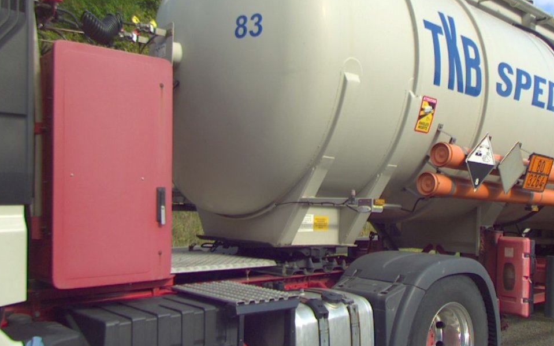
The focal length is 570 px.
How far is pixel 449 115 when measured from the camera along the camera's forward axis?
4.29 m

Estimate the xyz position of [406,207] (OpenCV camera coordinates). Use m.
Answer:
(1.11, 0.28, 4.87)

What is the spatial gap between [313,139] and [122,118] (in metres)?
1.29

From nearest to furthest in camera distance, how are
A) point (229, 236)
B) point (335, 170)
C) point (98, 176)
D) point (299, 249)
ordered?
1. point (98, 176)
2. point (335, 170)
3. point (299, 249)
4. point (229, 236)

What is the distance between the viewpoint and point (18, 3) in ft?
7.01

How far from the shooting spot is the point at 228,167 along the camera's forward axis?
12.9ft

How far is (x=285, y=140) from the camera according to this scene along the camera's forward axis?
3605 millimetres

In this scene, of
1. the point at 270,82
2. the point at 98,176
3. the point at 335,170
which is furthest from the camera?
the point at 335,170

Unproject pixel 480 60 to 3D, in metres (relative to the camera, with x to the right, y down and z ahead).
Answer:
(1.60, -0.84, 4.51)

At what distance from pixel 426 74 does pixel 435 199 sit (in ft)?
4.29

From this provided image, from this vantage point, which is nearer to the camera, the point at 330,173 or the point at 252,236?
the point at 330,173

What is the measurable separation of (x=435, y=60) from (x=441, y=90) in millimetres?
205

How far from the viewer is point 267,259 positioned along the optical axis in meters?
4.60

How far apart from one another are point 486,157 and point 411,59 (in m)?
0.90

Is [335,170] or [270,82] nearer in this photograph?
[270,82]

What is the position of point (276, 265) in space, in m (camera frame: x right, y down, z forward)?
(0.00, 0.66, 4.16)

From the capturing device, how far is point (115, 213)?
8.81 feet

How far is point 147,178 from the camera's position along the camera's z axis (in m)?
2.81

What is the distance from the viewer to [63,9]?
2247 mm

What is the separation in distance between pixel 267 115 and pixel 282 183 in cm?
46

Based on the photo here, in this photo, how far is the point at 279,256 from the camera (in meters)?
4.05

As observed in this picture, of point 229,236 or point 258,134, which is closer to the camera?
point 258,134

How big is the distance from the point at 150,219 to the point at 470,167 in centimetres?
255
